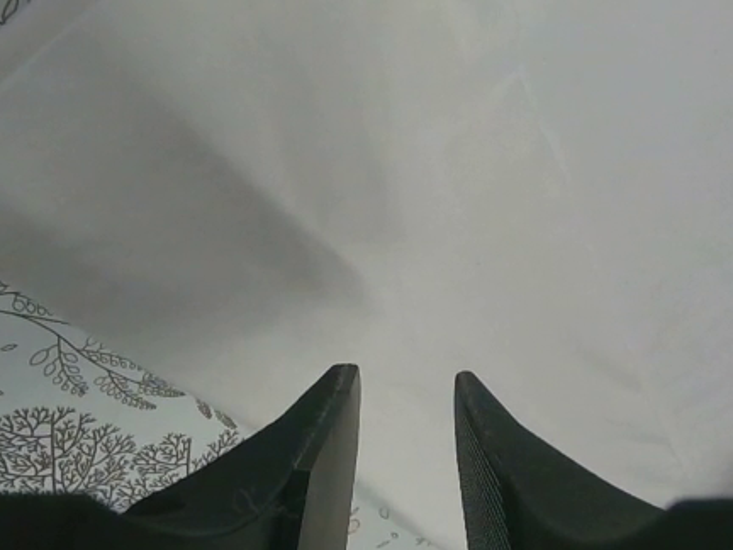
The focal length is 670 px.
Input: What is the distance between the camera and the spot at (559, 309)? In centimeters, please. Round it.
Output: 23 centimeters.
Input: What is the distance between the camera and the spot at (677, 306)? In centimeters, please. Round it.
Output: 27 centimeters.
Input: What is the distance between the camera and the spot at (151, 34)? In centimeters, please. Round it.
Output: 13 centimeters.
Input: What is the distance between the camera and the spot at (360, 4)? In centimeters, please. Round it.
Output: 14 centimeters.
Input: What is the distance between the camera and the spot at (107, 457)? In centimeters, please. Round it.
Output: 17 centimeters.
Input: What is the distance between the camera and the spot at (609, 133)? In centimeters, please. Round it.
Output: 20 centimeters.
